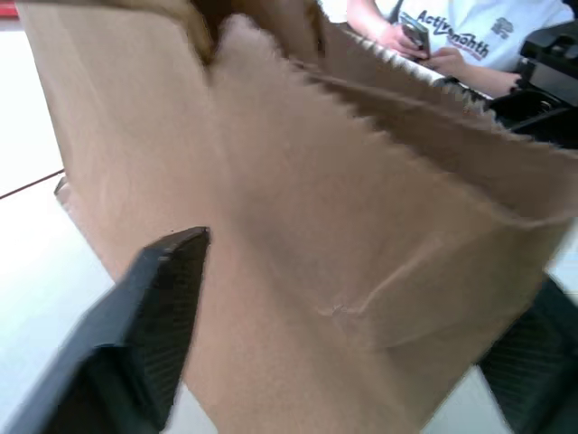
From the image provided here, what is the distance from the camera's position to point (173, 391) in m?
0.072

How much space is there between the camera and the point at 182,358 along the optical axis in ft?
0.250

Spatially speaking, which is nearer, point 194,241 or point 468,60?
point 194,241

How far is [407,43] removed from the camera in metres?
0.826

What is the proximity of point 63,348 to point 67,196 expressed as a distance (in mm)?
182

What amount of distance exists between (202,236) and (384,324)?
46 millimetres

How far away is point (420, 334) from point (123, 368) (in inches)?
2.13

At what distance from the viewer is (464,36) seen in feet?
2.818

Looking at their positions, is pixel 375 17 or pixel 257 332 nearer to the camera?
pixel 257 332

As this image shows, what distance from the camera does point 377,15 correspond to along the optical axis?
0.914m

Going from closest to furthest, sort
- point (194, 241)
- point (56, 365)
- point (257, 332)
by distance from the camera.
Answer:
point (56, 365) → point (194, 241) → point (257, 332)

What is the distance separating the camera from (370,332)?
0.238 feet

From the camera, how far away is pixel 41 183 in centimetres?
21.6

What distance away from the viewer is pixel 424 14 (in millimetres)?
878

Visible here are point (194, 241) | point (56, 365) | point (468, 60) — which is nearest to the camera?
point (56, 365)

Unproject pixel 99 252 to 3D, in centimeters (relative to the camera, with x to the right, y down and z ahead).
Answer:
(-10.2, 1.9, 19.2)

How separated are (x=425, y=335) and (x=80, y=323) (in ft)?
0.208

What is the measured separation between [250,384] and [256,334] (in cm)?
2.2

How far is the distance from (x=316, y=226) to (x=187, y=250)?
3.0 cm

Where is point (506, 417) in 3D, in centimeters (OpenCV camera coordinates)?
(4.2, 3.9, 6.8)

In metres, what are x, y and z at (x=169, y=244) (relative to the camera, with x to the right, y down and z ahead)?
(-0.027, 0.006, 0.080)

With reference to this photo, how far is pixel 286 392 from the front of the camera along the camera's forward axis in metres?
0.111

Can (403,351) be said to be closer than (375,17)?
Yes
